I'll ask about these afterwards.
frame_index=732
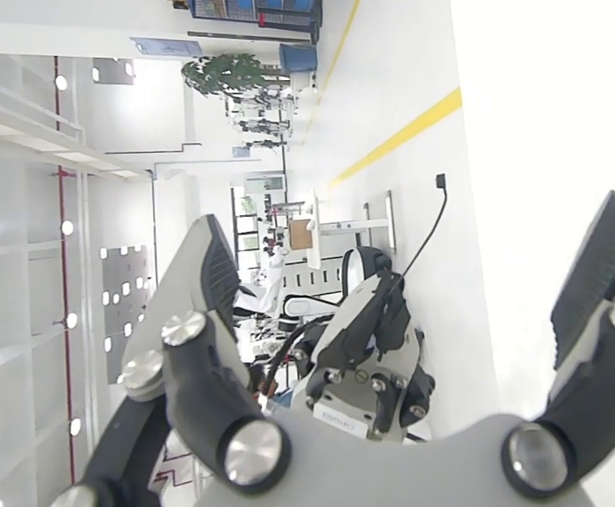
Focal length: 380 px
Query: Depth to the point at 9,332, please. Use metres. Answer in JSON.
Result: {"value_m": 5.82}
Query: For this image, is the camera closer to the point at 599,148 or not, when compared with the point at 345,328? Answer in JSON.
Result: {"value": false}
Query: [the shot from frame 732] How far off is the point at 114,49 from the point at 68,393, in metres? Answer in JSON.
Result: {"value_m": 4.90}
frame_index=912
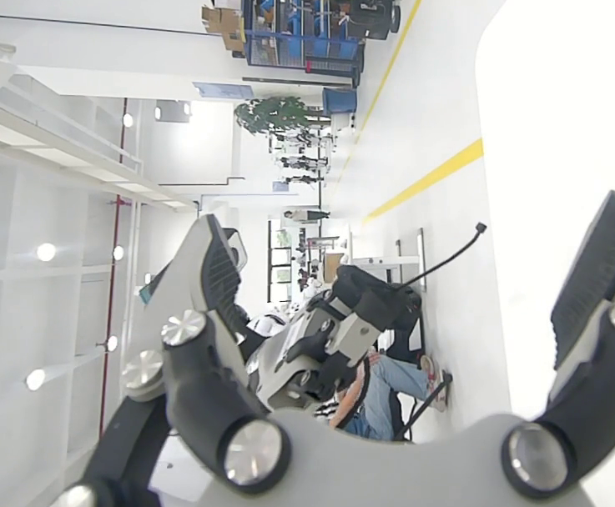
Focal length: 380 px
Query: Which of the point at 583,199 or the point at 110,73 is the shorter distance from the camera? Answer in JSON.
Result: {"value": "point at 583,199"}
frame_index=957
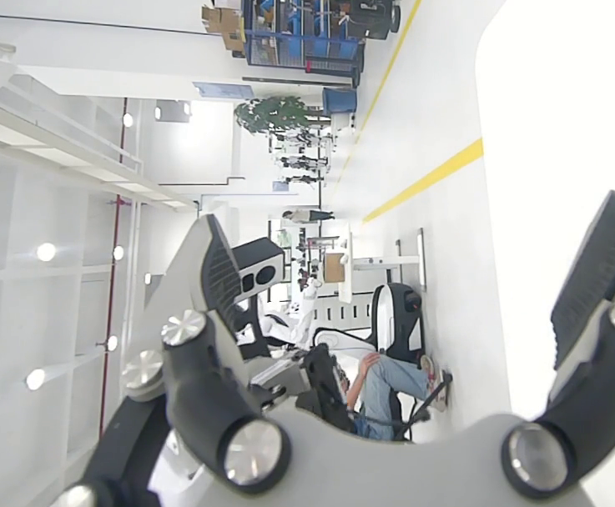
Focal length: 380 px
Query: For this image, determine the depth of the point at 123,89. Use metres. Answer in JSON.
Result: {"value_m": 5.27}
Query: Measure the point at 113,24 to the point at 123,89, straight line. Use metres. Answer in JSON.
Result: {"value_m": 0.81}
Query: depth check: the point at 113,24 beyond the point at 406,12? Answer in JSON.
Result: {"value": true}
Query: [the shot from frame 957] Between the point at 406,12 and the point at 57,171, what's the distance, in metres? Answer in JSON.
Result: {"value_m": 5.04}
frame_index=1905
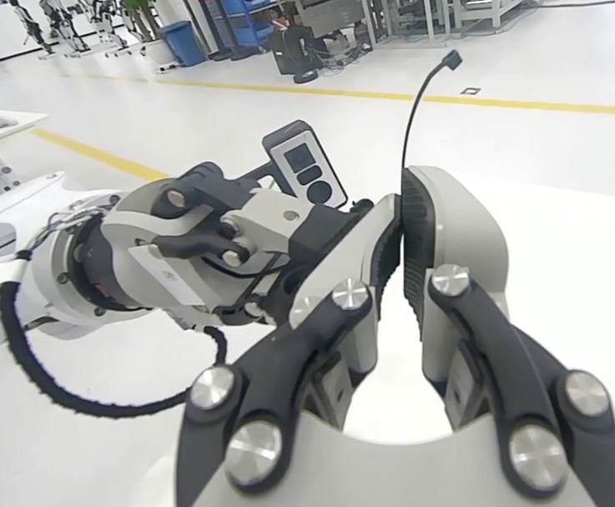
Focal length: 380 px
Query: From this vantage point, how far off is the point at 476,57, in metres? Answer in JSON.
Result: {"value_m": 2.77}
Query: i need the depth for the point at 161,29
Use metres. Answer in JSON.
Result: {"value_m": 4.90}
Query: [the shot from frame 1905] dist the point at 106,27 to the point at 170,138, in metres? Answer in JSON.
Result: {"value_m": 3.88}
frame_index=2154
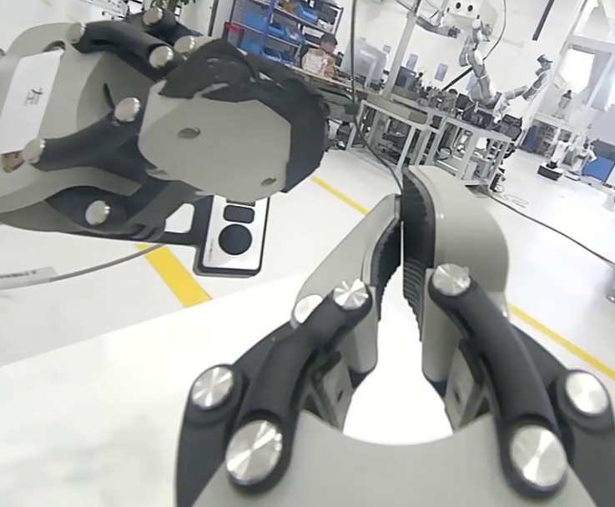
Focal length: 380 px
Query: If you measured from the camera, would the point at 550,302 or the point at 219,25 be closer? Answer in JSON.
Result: {"value": "point at 550,302"}
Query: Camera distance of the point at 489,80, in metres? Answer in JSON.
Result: {"value_m": 3.28}
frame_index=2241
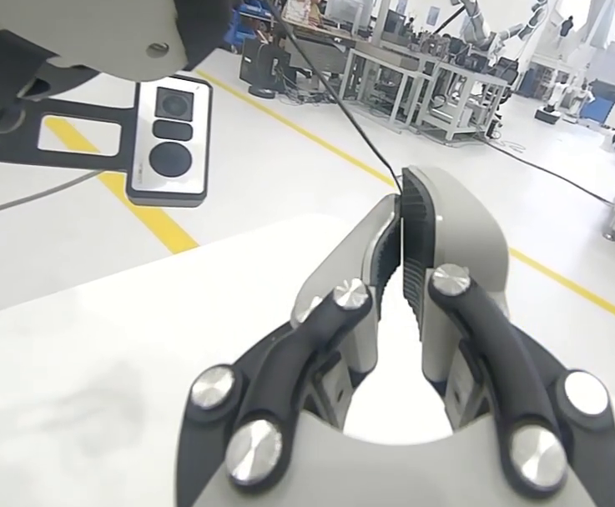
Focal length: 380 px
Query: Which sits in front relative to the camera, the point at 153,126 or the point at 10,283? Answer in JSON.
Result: {"value": "point at 153,126"}
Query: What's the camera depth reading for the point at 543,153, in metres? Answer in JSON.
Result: {"value_m": 4.07}
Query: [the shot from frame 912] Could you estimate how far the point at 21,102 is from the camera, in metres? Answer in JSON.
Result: {"value_m": 5.01}
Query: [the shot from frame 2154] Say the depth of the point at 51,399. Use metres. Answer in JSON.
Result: {"value_m": 0.41}
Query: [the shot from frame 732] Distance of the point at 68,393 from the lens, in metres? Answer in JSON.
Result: {"value_m": 6.81}
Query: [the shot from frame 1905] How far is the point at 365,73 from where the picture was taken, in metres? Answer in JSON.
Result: {"value_m": 3.21}
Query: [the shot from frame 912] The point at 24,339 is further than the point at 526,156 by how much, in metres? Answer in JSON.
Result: {"value_m": 5.14}
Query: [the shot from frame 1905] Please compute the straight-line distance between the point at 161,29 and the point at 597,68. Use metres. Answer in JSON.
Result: {"value_m": 5.03}
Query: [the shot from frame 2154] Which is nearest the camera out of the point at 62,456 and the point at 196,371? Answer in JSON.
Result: {"value": "point at 62,456"}
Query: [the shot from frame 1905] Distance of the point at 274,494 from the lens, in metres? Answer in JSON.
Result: {"value_m": 0.06}
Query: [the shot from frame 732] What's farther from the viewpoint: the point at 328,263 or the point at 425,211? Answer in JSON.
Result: {"value": "point at 328,263"}
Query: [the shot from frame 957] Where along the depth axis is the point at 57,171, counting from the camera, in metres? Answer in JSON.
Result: {"value_m": 5.78}
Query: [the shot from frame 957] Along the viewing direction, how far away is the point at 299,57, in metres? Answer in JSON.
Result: {"value_m": 4.84}
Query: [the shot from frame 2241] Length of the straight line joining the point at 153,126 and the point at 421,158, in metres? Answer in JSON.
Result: {"value_m": 3.22}
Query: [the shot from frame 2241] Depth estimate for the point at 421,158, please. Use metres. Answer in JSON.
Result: {"value_m": 3.14}
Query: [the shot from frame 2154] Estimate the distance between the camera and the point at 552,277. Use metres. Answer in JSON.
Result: {"value_m": 2.64}
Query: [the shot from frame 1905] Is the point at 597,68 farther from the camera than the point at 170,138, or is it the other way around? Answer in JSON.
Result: {"value": "point at 170,138"}
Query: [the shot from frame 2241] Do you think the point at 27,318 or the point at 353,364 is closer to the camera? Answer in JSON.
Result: {"value": "point at 353,364"}
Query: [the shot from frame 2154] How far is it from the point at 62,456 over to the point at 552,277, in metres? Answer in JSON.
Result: {"value_m": 3.11}
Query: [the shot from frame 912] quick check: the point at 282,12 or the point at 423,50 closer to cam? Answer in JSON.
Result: {"value": "point at 423,50"}
